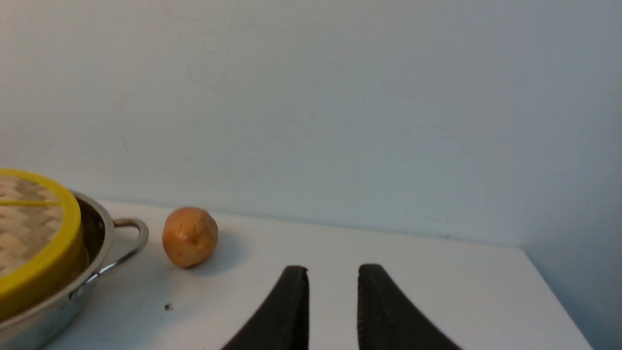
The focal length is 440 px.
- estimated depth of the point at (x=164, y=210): 636 mm
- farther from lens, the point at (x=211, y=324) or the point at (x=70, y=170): the point at (x=70, y=170)
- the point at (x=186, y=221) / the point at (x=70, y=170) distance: 262 mm
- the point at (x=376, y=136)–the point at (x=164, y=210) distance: 320 mm
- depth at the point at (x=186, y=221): 497 mm
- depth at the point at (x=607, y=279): 654 mm
